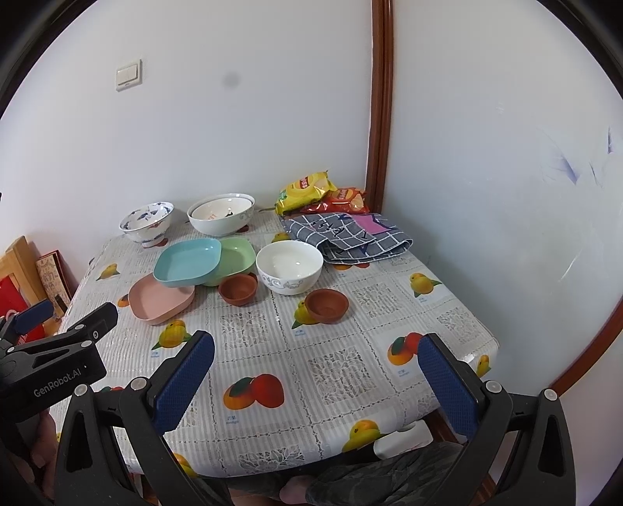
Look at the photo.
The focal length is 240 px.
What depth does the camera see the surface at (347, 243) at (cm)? 54.0 centimeters
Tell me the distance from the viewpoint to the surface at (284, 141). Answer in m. 0.684 meters
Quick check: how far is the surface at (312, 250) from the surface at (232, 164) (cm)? 43.1 centimeters
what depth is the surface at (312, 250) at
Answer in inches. 18.4 inches
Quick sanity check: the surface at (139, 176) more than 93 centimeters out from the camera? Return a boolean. False
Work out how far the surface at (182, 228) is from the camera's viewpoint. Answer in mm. 654 millimeters
